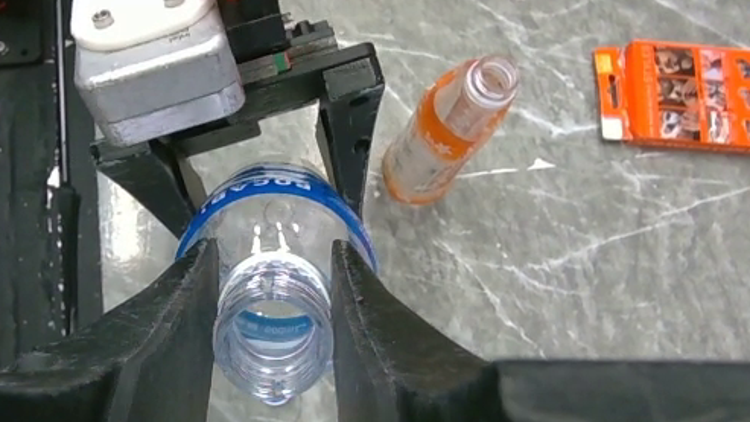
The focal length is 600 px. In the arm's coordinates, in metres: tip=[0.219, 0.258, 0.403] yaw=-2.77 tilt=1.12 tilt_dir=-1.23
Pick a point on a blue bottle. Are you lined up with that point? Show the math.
Blue bottle: at (259, 189)
Where the gripper would land if it went straight down: (274, 255)
Gap right in the image ≈ -0.004 m
Gap up in the image ≈ 0.020 m
Image right, in the arm's axes = (cos(yaw), sin(yaw)) = (cos(-2.77), sin(-2.77)) = (-0.932, -0.363)
Image up, in the arm's axes = (-sin(yaw), cos(yaw)) = (0.363, -0.932)
Move = gap right × image right + gap up × image up = -0.004 × (-0.932, -0.363) + 0.020 × (0.363, -0.932) = (0.011, -0.017) m
Goal = tip + move = (0.219, 0.258) + (0.011, -0.017) = (0.230, 0.241) m
Distance to move = √(0.011² + (-0.017)²) = 0.02025 m
Lined up (within 0.02 m)? 0.02025 ≥ 0.02, so no
